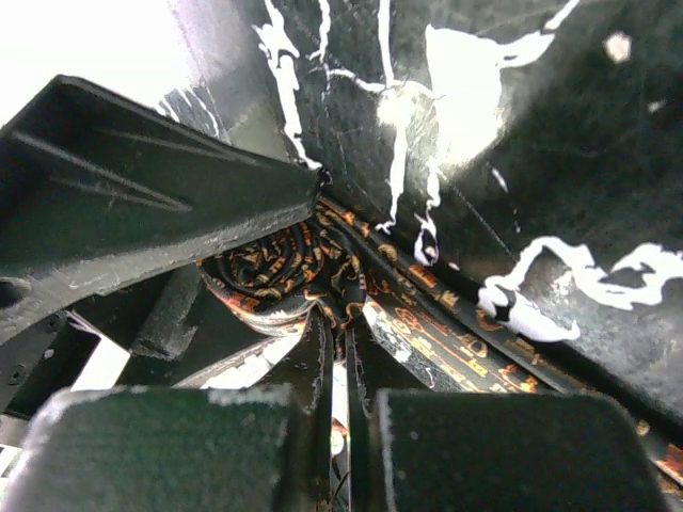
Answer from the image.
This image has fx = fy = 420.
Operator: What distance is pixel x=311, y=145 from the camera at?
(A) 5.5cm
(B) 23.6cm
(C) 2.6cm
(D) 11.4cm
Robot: D
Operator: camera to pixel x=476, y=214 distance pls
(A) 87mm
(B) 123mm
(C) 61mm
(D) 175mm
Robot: A
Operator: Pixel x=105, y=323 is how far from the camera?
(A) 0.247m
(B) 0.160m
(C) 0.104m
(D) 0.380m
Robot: B
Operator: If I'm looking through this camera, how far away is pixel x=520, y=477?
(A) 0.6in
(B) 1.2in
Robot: B
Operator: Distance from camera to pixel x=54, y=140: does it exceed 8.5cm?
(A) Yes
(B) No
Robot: A
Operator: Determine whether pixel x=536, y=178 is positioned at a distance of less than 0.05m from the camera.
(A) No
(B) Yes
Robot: A
